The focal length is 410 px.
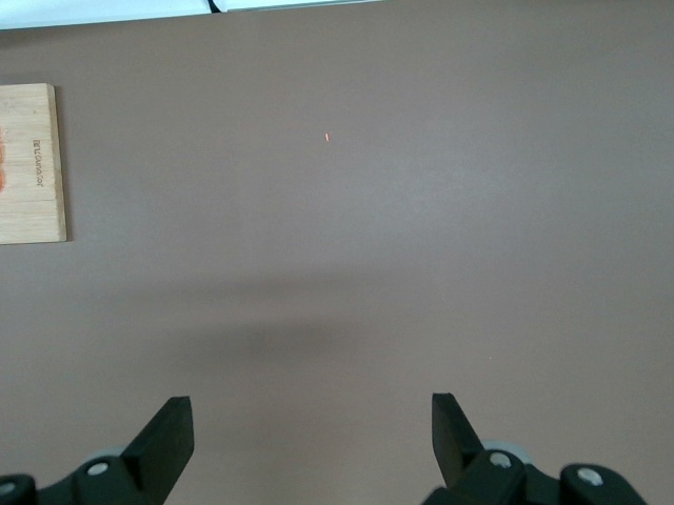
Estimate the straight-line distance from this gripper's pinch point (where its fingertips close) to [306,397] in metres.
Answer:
0.49

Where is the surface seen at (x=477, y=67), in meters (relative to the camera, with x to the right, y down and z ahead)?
(0.201, -0.272, 0.589)

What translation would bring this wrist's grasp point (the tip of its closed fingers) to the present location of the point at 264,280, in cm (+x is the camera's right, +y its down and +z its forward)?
(-10.3, -2.0, 45.9)

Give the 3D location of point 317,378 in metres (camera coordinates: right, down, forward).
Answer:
(-0.034, 0.191, 0.627)

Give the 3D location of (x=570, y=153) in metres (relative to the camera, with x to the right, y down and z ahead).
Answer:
(0.336, -0.148, 0.590)

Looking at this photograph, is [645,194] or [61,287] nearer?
[645,194]

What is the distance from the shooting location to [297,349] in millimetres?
626

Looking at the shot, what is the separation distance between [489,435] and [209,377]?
1.449ft

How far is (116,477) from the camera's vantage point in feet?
0.33

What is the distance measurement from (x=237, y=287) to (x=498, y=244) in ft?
1.31

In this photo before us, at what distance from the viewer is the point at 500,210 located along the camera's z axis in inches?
23.60

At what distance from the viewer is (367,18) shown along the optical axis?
0.59 metres

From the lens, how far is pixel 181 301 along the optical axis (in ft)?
2.07

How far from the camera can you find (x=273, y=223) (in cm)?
61.7

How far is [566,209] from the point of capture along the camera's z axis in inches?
23.42

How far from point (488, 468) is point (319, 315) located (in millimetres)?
526

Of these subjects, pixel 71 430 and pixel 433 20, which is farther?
pixel 71 430

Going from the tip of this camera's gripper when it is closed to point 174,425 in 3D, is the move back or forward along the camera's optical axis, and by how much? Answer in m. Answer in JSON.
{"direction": "back", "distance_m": 0.031}

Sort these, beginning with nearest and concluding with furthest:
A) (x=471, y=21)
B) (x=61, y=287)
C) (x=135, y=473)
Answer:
1. (x=135, y=473)
2. (x=471, y=21)
3. (x=61, y=287)

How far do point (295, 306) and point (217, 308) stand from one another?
0.12 meters

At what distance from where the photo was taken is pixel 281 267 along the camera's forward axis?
2.035 ft

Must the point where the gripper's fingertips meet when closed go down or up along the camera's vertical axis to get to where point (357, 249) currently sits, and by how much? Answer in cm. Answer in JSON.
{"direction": "up", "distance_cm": 6.6}

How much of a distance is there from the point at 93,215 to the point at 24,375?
0.28 metres

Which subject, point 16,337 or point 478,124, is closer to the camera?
point 478,124

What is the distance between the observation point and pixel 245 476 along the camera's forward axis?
0.64 metres

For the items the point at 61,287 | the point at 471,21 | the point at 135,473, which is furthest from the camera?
the point at 61,287
